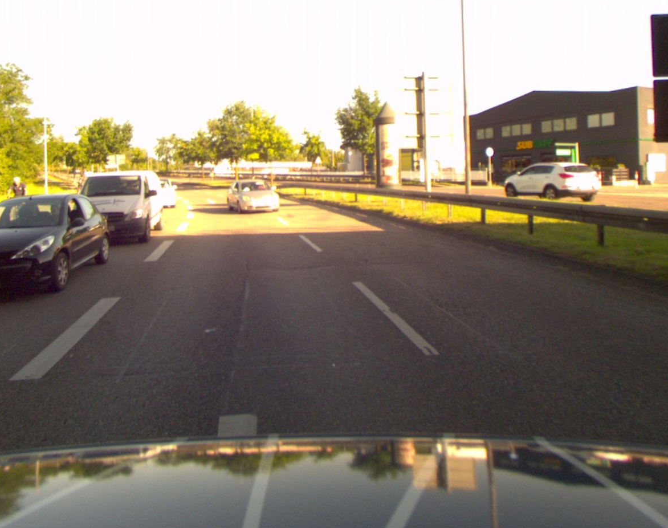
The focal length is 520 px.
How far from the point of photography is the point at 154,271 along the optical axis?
9311mm

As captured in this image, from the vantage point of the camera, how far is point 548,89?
46.2 metres

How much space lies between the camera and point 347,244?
12.1 metres

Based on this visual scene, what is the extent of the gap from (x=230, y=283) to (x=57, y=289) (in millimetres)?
2525

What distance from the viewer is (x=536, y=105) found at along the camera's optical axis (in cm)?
4739

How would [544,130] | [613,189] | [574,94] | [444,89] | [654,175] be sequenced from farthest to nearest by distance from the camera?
[544,130] > [574,94] > [654,175] > [444,89] > [613,189]

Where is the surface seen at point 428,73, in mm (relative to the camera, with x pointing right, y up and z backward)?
(3850, 7877, -21161)

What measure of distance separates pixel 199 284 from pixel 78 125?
6109 cm

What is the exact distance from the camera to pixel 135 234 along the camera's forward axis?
12.1m

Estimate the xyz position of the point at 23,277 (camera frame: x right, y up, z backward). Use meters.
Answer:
(-4.11, -0.20, -6.53)

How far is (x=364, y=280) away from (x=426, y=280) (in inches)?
35.7

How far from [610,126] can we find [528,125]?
773cm

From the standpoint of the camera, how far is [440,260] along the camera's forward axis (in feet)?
32.0

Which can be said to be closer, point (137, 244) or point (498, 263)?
point (498, 263)

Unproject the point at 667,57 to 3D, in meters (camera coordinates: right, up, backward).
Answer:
(4.59, 2.89, -7.43)

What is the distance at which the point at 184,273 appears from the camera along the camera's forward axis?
29.9 feet

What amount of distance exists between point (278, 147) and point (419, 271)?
42.7m

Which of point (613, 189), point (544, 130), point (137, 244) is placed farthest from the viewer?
point (544, 130)

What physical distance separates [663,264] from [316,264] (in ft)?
17.3

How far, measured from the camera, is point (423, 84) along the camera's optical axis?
21.4 metres

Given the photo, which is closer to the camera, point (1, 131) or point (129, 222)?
point (129, 222)

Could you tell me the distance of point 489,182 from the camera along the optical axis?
40855 mm

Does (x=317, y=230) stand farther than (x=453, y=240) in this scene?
Yes
